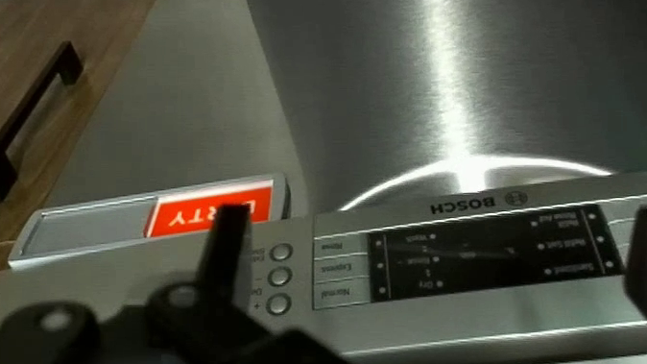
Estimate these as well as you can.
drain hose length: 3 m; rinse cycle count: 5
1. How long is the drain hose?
The drain hose is 3 m long.
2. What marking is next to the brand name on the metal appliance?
A small circular logo
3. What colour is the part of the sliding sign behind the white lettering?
The part behind the white lettering is red-orange.
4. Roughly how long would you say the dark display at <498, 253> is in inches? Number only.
4.8
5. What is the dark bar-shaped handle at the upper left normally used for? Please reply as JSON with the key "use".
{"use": "pulling open a drawer or cabinet door"}
